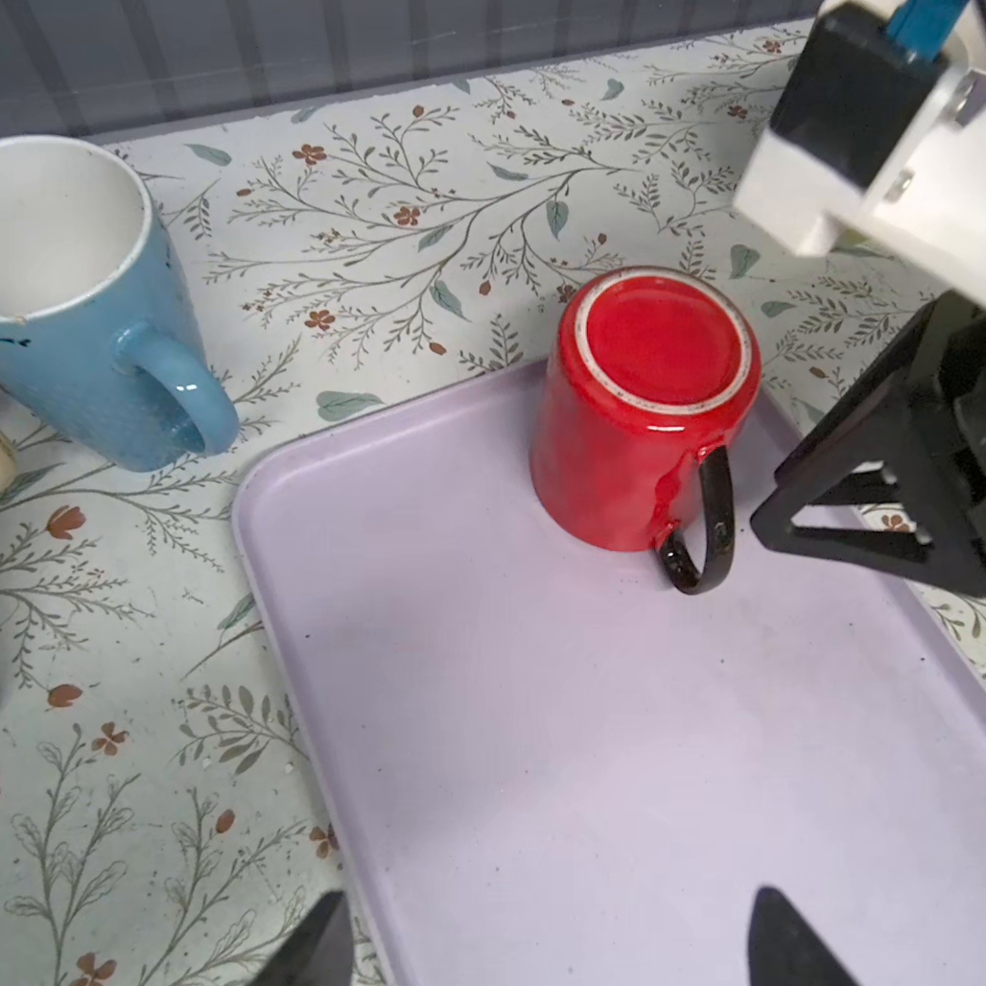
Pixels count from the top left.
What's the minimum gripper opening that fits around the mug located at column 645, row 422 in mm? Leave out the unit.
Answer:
78
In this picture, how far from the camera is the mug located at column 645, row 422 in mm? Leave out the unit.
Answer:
236
